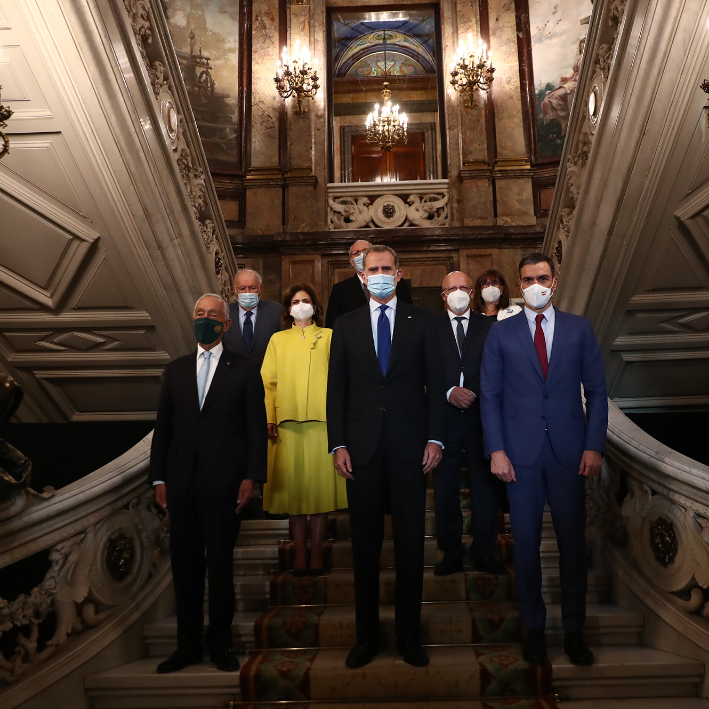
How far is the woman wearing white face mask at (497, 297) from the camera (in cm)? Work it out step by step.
Edges: (482, 272), (503, 319)
Physical size ≈ 29.9 cm
Size in the image = sqrt((503 - 482)^2 + (319 - 272)^2) = 51 px
Focal length ≈ 730 px
Distance from the camera = focal length * physical size / size in the image = 730 * 29.9 / 51 = 428.0 cm
